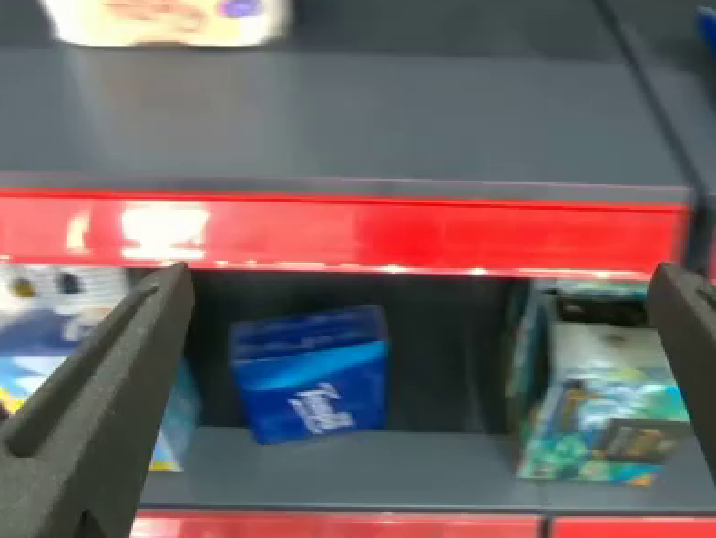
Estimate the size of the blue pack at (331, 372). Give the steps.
Physical size ≈ 13.7 cm
Endpoints: (238, 385), (385, 365)
Apparent size = √((385 - 238)² + (385 - 365)²) = 148 px
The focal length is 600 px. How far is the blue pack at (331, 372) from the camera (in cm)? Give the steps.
Depth = focal length × physical size / apparent size = 600 × 13.7 / 148 = 55.5 cm
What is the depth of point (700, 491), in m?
0.606
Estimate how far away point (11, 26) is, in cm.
41.5
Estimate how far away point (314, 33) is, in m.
0.399
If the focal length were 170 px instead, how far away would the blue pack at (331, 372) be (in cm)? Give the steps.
Depth = focal length × physical size / apparent size = 170 × 13.7 / 148 = 15.7 cm
